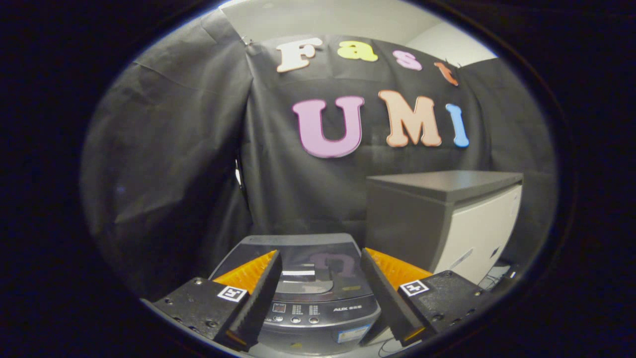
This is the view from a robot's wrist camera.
Prompt: Please tell me the depth of the surface at (321, 182) as seen from the camera. Give it in cm.
Response: Seen from the camera, the surface at (321, 182) lies at a depth of 56.6 centimetres.

Prompt: Need to know if the surface at (219, 125) is further from the camera than the surface at (237, 175).
Response: No

Prompt: So how far away from us is the surface at (198, 111) in this picture? Give it in cm.
Response: From where the picture was taken, the surface at (198, 111) is about 29.3 centimetres away.

Prompt: Give me the depth of the surface at (278, 111). Give it in cm.
Response: In camera coordinates, the surface at (278, 111) has a depth of 53.2 centimetres.

Prompt: what is distance of the surface at (328, 193) to the camera
Give it in cm.
Response: The surface at (328, 193) is at a depth of 57.0 centimetres.

Prompt: What is the depth value of the surface at (306, 226)? Give it in cm.
Response: The estimated depth of the surface at (306, 226) from the camera is 58.4 centimetres.

